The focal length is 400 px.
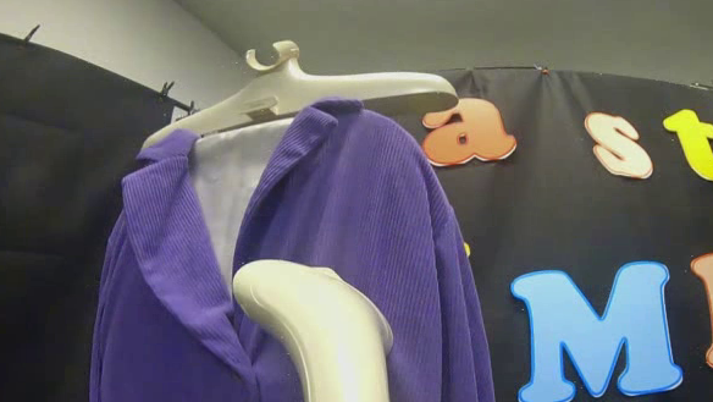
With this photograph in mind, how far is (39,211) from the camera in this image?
739 millimetres

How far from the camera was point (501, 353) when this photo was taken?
2.221 feet

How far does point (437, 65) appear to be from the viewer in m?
2.946

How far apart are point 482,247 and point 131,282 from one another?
26.93 inches

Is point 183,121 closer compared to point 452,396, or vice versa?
point 452,396

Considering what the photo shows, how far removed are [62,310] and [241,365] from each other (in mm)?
758

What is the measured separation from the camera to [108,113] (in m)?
1.043

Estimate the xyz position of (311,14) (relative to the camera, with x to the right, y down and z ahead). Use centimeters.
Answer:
(-28.0, -149.8, 244.7)

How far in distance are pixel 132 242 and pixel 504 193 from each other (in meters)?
0.775

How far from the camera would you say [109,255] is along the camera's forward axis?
1.265ft

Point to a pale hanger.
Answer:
(302, 93)

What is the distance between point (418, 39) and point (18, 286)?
2799 mm

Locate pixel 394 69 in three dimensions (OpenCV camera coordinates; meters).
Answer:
(0.297, -1.233, 3.051)

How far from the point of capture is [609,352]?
0.612 m

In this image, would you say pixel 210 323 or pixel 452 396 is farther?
pixel 210 323

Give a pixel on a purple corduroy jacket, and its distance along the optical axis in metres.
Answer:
[429, 303], 0.261 metres

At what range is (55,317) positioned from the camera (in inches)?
26.92

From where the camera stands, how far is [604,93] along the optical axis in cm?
97.5

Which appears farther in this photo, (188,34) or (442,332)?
(188,34)
